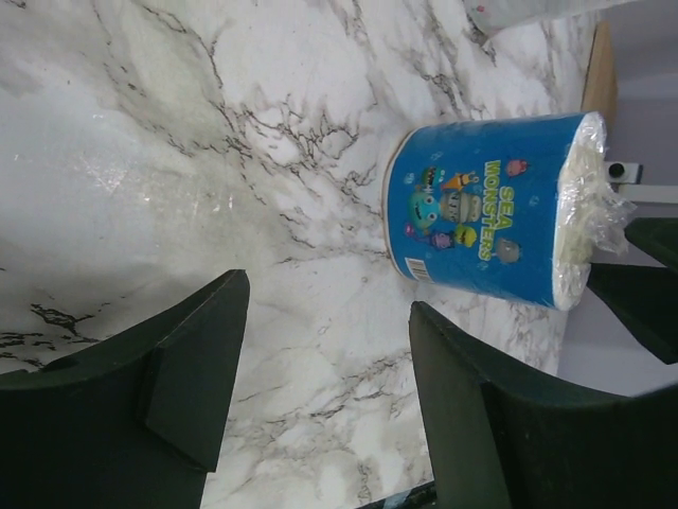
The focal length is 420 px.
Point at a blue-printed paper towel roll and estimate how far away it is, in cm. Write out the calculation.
Location: (500, 207)
Endpoints: (385, 225), (626, 207)
Size in pixels = sqrt((626 - 385)^2 + (225 - 207)^2) = 242 px
Real size: about 13.4 cm
Depth = focal length * real size / size in pixels = 420 * 13.4 / 242 = 23.3 cm
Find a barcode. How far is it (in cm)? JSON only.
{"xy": [417, 269], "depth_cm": 26.8}
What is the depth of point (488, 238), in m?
0.219
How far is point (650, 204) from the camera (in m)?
0.656
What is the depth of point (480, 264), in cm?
22.8
